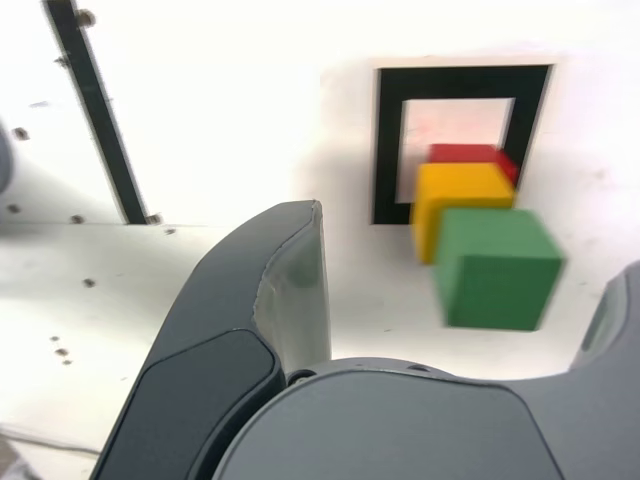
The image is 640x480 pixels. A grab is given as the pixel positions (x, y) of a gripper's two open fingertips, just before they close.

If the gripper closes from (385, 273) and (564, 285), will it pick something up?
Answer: Yes

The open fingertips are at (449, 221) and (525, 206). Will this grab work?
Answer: No

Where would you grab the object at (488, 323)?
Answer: [[399, 225], [571, 256]]

